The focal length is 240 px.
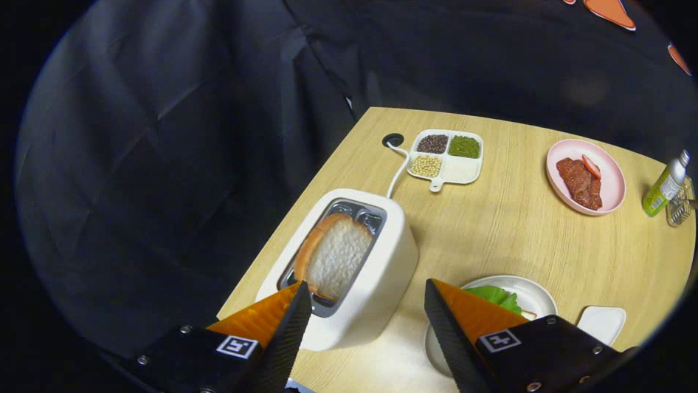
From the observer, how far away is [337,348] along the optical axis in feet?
0.666

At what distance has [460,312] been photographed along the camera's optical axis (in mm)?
93

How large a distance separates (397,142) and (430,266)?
0.355 m

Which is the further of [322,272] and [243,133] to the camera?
[243,133]

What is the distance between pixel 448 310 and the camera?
0.097 m

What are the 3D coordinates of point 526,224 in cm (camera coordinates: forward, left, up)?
(33.8, -30.8, -6.1)

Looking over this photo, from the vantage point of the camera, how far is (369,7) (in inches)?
19.93

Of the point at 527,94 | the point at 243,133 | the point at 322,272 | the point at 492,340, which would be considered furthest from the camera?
the point at 243,133

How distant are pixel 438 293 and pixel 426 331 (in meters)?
0.245

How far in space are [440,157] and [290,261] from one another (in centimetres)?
38.1

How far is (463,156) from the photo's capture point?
18.12 inches

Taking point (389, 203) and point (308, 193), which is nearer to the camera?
point (389, 203)

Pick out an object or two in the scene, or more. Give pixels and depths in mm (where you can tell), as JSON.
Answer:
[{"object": "green bottle", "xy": [664, 186]}, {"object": "cable", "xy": [395, 173]}, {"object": "black port", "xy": [393, 139], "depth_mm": 588}, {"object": "pink plate", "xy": [586, 176]}, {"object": "small white tray", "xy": [600, 323]}, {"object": "white toaster", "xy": [370, 281], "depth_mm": 225}]

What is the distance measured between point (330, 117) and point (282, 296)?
36.48 inches

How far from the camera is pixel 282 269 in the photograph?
0.269 m

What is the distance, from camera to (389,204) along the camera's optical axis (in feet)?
0.891

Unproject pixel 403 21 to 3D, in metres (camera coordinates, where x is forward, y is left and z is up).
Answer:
(0.498, -0.146, 0.569)

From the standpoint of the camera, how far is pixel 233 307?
44.9cm
